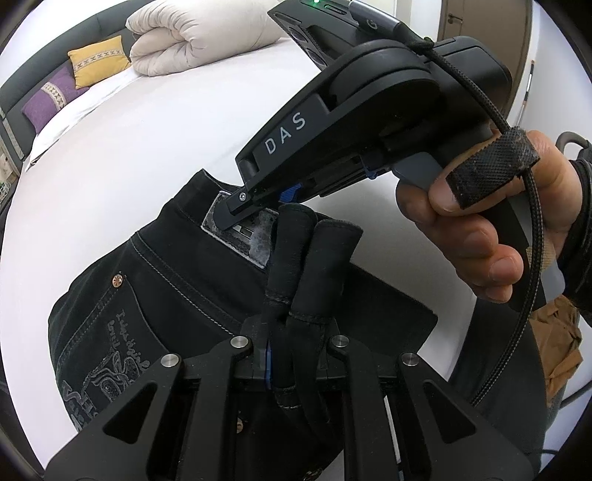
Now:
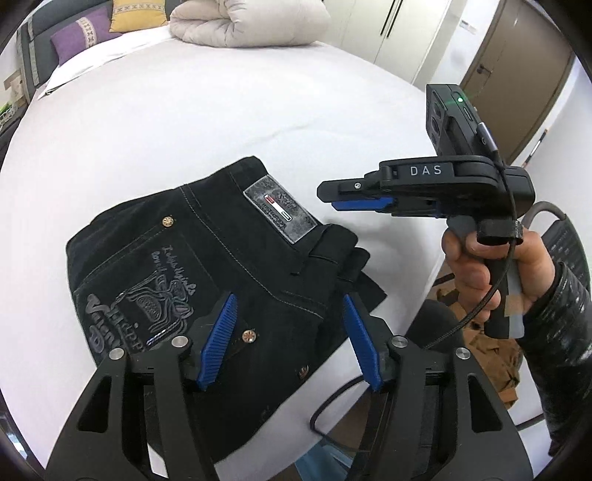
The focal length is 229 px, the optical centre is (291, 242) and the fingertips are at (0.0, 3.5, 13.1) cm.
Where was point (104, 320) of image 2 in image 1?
[78, 409]
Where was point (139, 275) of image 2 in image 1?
[99, 354]
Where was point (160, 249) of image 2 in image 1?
[115, 317]
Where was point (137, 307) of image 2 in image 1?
[101, 393]
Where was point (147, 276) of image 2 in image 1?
[105, 355]
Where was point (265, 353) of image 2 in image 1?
[250, 452]
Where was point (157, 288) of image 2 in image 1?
[114, 369]
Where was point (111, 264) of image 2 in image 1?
[74, 344]
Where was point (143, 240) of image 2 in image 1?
[98, 310]
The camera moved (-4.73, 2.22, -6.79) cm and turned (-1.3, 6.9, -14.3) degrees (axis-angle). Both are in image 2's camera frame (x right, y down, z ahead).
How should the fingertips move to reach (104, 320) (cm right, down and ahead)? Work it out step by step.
Match in image 1: (78, 409)
Lens distortion: too large to triangulate
Estimated depth ≈ 12.3 cm
Right of the camera ≈ -14.3 cm
Down from the camera ≈ 6.0 cm
From the fingertips = (right, down, depth) − fingertips = (-14.3, 6.0, 12.3) − (0.0, 3.5, 13.1) = (-14.3, 2.5, -0.8) cm
Between the fingers? no
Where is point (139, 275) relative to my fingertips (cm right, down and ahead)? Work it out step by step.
Match in image 1: (99, 354)
Lens distortion: too large to triangulate
Estimated depth ≈ 15.1 cm
Right of the camera ≈ -12.0 cm
Down from the camera ≈ 2.6 cm
From the fingertips = (right, down, depth) − fingertips = (-12.0, 2.6, 15.1) − (0.0, 3.5, 13.1) = (-12.0, -0.9, 2.0) cm
Between the fingers? no
